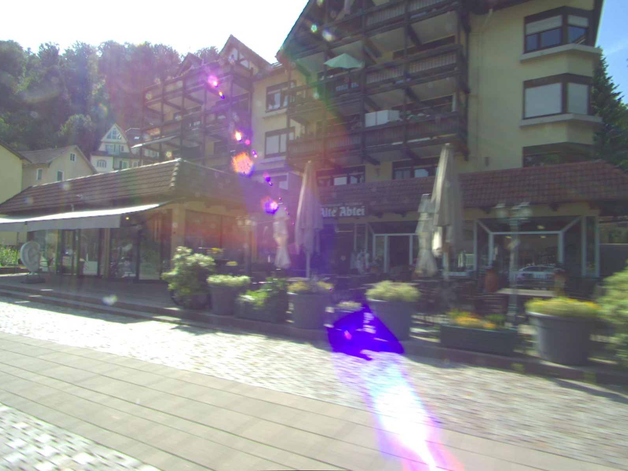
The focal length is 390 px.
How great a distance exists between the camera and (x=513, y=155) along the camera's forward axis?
16.7 m

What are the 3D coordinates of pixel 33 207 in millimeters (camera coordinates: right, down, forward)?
(-12699, -1224, 17082)

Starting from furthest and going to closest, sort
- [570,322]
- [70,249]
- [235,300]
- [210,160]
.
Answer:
[210,160] > [70,249] > [235,300] > [570,322]

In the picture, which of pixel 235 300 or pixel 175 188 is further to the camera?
pixel 175 188

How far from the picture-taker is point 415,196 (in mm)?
15627

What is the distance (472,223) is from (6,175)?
49.6 m

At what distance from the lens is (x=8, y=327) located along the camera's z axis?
291 inches

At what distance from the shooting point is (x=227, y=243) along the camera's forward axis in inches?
660

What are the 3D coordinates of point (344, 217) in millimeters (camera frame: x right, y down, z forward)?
(1256, -729, 16248)

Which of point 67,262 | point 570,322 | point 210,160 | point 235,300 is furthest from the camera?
point 210,160

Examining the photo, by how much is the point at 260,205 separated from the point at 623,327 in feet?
43.2

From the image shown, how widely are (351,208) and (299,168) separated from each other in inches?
222

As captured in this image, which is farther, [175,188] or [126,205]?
[126,205]

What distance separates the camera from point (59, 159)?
52.0 metres

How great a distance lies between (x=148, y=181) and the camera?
1368cm

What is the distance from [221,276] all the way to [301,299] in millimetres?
2691

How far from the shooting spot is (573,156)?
1759 centimetres

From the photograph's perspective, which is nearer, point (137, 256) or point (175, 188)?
point (175, 188)

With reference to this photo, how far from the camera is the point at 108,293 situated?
11616 millimetres

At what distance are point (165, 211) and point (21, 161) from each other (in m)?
42.2

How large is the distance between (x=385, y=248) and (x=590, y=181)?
23.9 feet

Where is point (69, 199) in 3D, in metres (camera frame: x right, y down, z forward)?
(-10.17, -1.44, 15.77)

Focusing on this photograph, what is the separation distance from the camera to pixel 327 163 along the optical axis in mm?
19522
